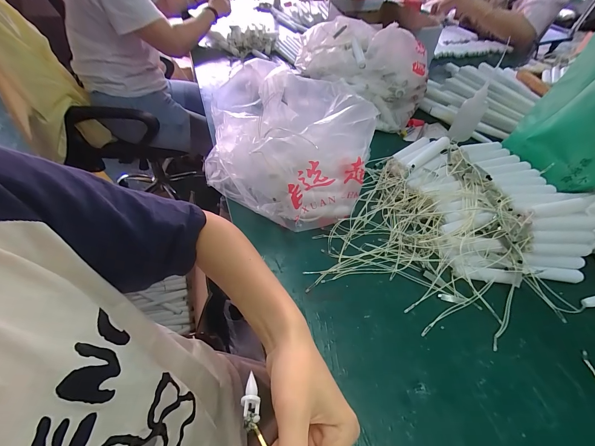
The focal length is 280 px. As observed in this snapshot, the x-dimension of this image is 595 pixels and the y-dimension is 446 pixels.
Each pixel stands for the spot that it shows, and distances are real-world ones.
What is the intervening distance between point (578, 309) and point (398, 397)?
11.72 inches

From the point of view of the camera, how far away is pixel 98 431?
0.219 meters

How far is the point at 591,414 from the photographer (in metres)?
0.304

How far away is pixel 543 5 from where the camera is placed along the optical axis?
100.5 centimetres

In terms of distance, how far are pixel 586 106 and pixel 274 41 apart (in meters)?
0.867

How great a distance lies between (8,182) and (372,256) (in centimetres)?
39.2

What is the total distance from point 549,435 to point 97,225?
1.579 ft

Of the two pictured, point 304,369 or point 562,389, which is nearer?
point 304,369

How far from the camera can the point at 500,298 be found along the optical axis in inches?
15.23

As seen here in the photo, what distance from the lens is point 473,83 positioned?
0.795 m

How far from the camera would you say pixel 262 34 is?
982 mm

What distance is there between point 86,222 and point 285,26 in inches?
52.98

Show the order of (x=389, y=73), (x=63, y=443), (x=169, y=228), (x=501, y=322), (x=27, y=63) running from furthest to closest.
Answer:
(x=27, y=63) > (x=389, y=73) > (x=501, y=322) > (x=169, y=228) > (x=63, y=443)

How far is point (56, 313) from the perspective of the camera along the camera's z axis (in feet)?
0.661

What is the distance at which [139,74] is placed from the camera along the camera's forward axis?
1.038 m

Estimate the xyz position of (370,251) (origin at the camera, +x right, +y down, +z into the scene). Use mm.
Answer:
(110, 42, 423)

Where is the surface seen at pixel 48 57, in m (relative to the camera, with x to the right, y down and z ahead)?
(-0.826, -0.548, 0.932)

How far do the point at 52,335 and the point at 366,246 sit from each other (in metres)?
0.360

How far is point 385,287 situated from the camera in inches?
15.39

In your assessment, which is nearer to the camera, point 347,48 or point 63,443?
point 63,443

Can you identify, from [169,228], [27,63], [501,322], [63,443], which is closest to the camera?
[63,443]

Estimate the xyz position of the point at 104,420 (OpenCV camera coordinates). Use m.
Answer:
(-0.154, 0.158, 0.224)

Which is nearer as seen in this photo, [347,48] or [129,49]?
[347,48]
